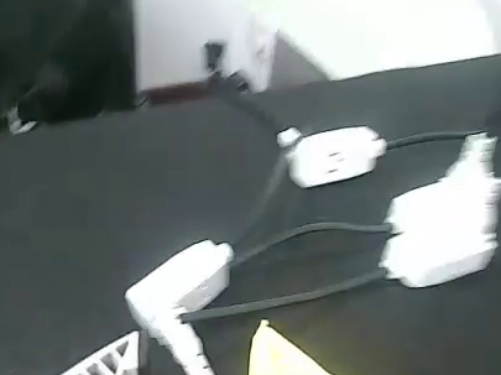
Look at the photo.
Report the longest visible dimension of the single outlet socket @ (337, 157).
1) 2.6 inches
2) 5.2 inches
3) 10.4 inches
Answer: 1) 2.6 inches
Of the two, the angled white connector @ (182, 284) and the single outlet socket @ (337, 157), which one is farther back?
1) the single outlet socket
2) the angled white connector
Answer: 1) the single outlet socket
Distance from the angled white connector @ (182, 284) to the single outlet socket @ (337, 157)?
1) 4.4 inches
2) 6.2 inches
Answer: 2) 6.2 inches
